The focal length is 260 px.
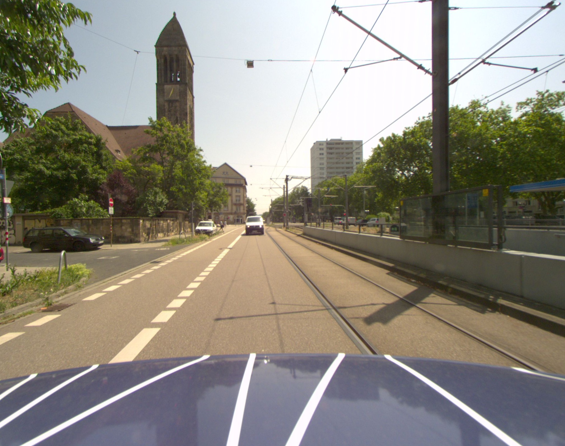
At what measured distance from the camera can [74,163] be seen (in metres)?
21.2

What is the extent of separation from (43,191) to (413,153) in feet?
169

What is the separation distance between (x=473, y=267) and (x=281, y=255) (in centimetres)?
745

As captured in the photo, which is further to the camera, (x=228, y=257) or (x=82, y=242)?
(x=82, y=242)

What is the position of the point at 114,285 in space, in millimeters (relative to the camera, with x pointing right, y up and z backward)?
(-4769, -1757, -6891)

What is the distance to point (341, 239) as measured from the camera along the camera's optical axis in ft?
44.5

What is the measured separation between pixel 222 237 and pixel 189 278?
59.0ft

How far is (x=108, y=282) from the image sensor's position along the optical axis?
713 centimetres

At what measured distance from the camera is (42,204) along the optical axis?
23.1 m

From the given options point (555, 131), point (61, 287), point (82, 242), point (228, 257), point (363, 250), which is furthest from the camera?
point (555, 131)

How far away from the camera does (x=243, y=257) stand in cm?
1163

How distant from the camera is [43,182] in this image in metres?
23.1

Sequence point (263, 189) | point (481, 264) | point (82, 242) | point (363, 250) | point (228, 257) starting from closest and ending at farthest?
point (481, 264) → point (363, 250) → point (228, 257) → point (82, 242) → point (263, 189)

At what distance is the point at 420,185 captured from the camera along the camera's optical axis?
48.6 metres

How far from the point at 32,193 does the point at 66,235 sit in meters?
11.3

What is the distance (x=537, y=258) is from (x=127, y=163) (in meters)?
30.7

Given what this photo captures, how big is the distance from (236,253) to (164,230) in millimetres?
12800

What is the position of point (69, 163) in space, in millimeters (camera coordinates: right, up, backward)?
(-18521, 5153, -20713)

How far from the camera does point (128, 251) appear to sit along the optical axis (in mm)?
14552

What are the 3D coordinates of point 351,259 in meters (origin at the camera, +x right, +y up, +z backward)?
(2.57, -1.43, -10.58)

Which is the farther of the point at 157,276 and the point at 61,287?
the point at 157,276

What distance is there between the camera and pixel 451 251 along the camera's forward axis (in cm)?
614

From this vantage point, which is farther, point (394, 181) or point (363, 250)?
point (394, 181)
